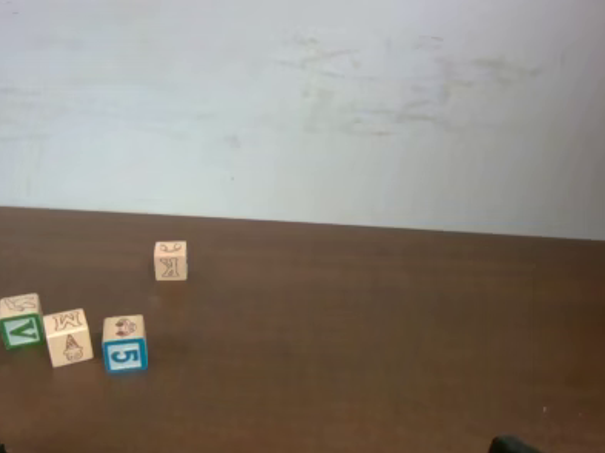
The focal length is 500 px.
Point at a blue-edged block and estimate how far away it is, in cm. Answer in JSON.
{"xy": [125, 353], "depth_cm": 36.6}
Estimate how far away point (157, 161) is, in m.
0.606
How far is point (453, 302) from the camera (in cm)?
46.9
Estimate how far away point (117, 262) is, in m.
0.526
